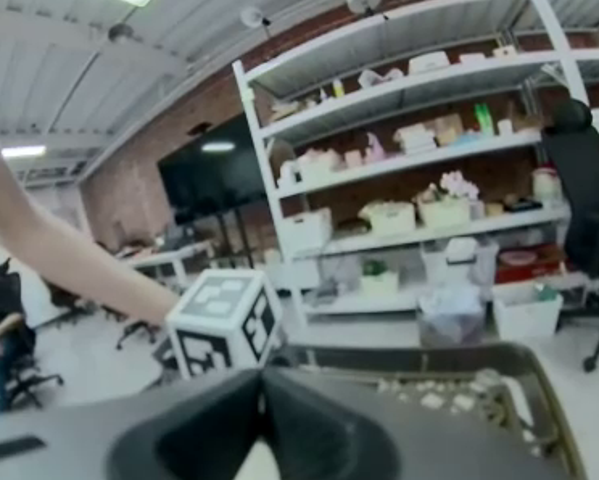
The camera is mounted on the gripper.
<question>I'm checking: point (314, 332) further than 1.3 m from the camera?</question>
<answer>Yes</answer>
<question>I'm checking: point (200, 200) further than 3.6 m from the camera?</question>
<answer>No</answer>
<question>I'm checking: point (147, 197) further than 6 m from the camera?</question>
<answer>No</answer>
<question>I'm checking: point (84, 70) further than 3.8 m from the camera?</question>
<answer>No</answer>
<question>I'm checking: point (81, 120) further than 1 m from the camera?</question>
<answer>Yes</answer>
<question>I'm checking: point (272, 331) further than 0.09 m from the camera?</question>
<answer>Yes</answer>
